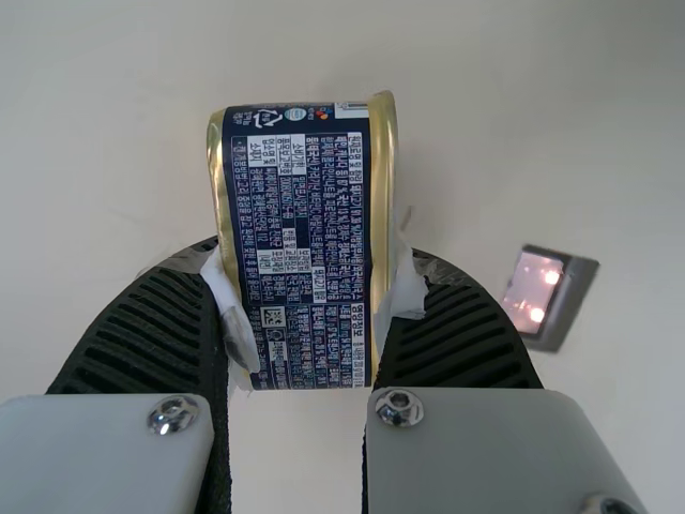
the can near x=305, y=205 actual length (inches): 3.0
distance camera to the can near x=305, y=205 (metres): 0.100
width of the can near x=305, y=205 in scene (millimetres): 43
